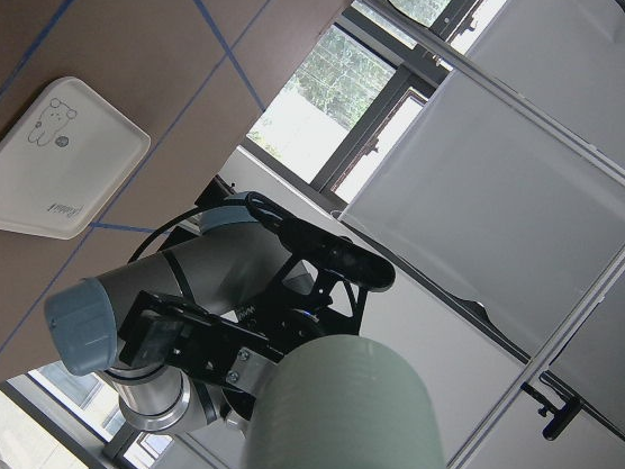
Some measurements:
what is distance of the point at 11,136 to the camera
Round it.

around 59 centimeters

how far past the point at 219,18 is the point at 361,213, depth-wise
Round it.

around 170 centimeters

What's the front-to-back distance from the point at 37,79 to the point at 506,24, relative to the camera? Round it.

around 196 centimeters

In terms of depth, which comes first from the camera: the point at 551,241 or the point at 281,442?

the point at 281,442

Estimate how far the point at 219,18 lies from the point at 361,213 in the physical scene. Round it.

around 176 centimeters

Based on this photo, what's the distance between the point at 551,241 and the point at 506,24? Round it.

around 107 centimeters

